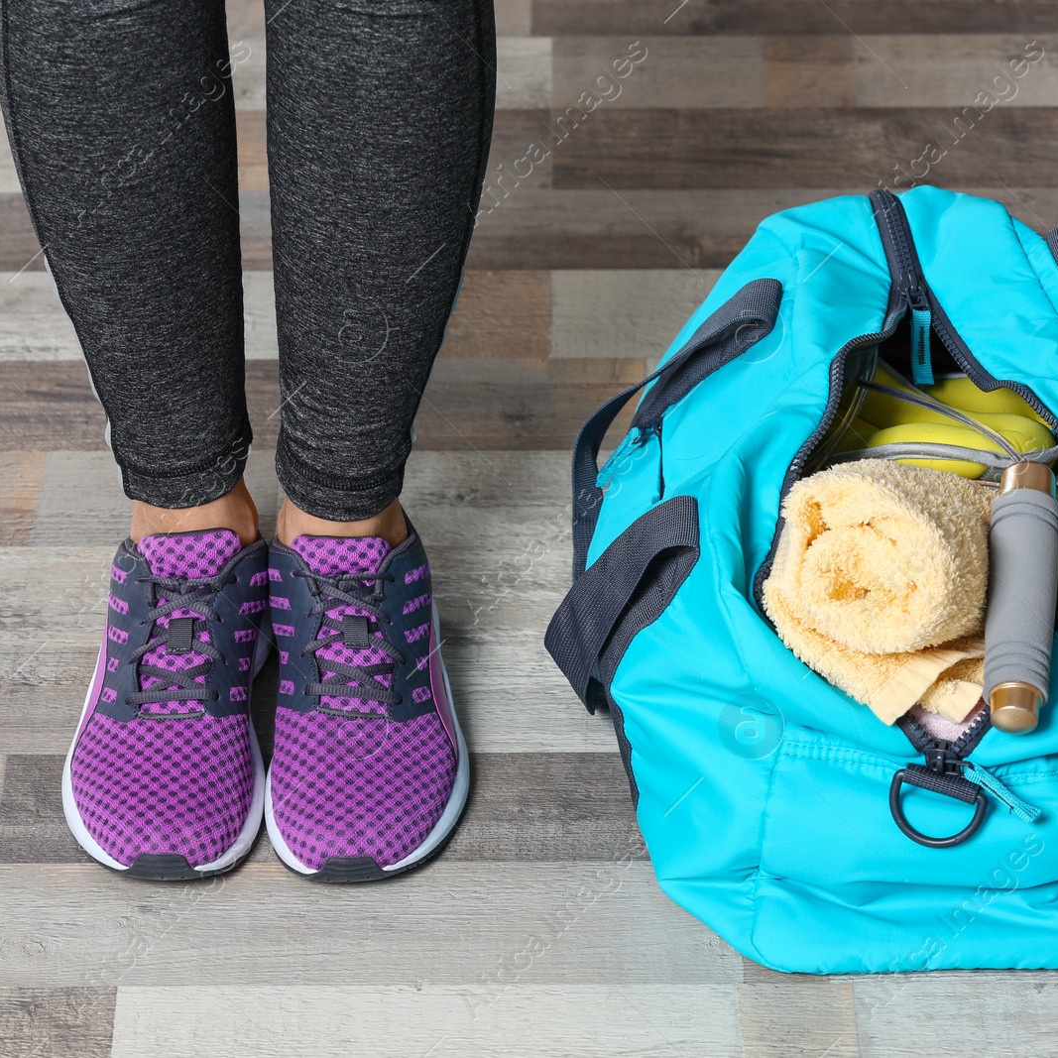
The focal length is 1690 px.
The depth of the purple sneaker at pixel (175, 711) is 104.0 cm.
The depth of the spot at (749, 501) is 95.4 cm.
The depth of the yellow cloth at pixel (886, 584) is 88.0 cm.
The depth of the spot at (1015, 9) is 150.8 cm.
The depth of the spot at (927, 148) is 140.6 cm.
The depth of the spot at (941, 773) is 91.2 cm.
